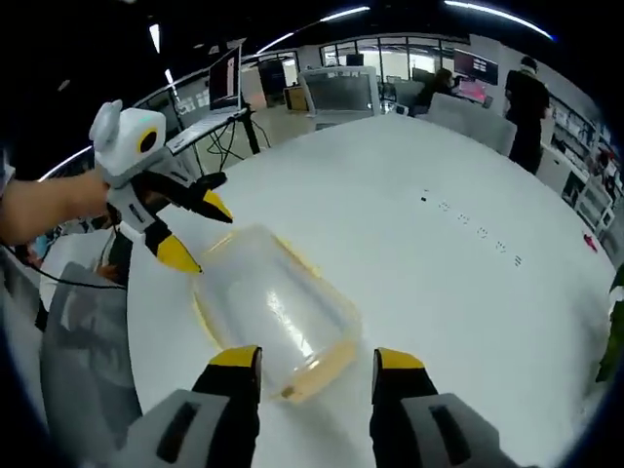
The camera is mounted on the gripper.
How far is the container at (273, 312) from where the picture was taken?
~24.0 centimetres
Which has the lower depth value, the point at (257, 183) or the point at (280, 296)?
the point at (280, 296)
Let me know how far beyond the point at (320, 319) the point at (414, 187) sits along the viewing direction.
~13.3 centimetres
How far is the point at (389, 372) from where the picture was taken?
~7.5 centimetres
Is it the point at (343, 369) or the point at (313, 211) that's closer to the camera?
the point at (343, 369)
